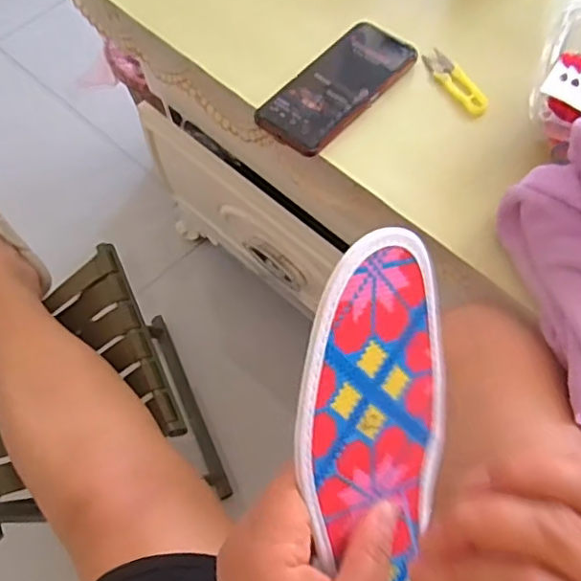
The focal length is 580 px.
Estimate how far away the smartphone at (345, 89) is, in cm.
55.7
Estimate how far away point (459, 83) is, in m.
0.56
